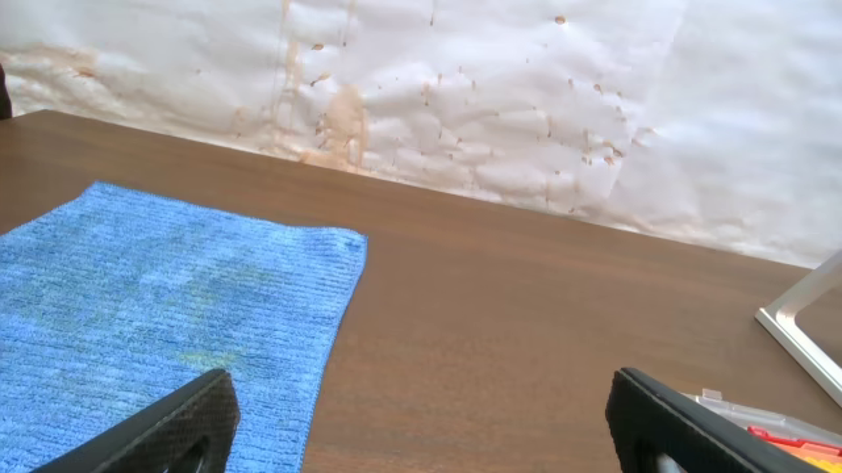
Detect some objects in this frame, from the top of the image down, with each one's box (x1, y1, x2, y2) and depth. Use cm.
1. blue towel: [0, 183, 366, 472], 32.7 cm
2. silver metal stand: [755, 251, 842, 406], 46.3 cm
3. clear plastic case: [684, 389, 842, 447], 33.7 cm

